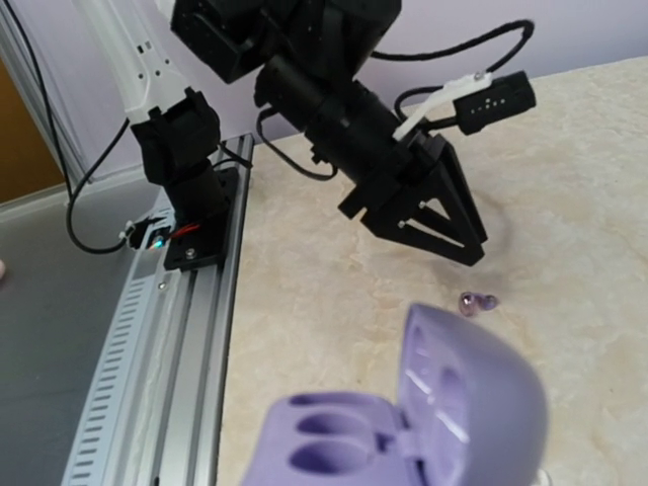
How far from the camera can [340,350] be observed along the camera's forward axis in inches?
15.87

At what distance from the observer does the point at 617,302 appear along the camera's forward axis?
364 mm

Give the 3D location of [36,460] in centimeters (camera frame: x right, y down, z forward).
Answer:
(-23.6, 18.1, 38.1)

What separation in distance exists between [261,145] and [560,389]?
0.549m

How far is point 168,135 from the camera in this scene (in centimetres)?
51.1

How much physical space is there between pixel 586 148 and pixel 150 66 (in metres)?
0.475

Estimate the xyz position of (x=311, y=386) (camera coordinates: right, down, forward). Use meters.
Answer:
(-0.006, 0.108, 0.382)

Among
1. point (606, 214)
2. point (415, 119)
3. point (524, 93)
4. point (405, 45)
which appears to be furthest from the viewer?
point (405, 45)

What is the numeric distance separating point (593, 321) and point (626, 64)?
1.725ft

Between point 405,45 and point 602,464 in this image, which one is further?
point 405,45

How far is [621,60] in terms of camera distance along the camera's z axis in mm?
745

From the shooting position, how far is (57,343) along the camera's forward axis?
1.634 ft

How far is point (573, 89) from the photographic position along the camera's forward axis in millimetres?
654

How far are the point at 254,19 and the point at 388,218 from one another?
16.8 cm

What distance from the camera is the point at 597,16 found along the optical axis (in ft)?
2.309

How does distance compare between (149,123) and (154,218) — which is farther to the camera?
(154,218)

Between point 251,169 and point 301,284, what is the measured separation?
26.6 cm

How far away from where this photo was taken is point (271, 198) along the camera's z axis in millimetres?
619

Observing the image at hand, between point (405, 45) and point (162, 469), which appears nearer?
point (162, 469)

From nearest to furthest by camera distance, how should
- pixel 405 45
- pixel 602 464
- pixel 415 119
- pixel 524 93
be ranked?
1. pixel 602 464
2. pixel 524 93
3. pixel 415 119
4. pixel 405 45

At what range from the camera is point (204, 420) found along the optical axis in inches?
14.92

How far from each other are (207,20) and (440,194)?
203 millimetres

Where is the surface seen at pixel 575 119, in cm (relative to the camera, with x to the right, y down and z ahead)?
(31.7, -15.2, 59.0)
